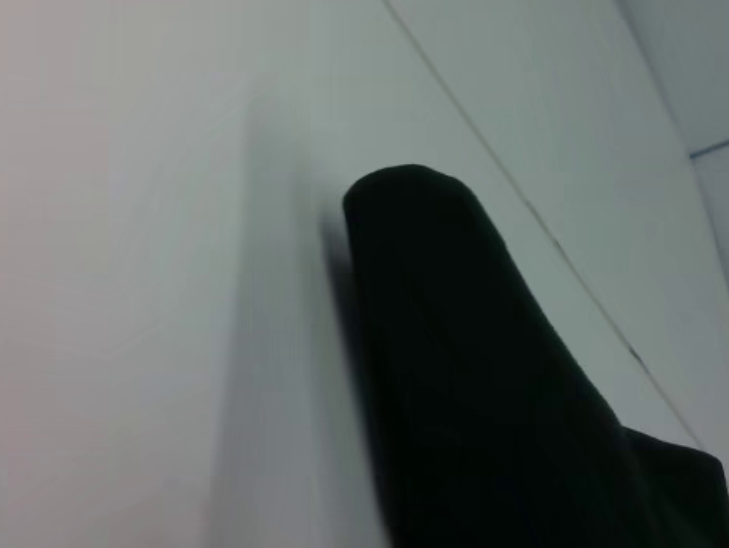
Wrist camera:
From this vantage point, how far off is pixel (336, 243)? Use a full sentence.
The camera sees pixel (336, 243) at a depth of 249 millimetres.
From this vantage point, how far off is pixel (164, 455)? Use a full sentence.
The camera sees pixel (164, 455) at a depth of 165 millimetres.
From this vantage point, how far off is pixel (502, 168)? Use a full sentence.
The camera sees pixel (502, 168) at a depth of 417 millimetres.
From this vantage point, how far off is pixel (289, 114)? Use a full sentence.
The camera sees pixel (289, 114) at a depth of 249 millimetres.
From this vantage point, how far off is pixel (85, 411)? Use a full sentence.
The camera sees pixel (85, 411) at a depth of 152 millimetres.
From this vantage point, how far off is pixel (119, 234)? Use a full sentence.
The camera sees pixel (119, 234) at a depth of 173 millimetres.
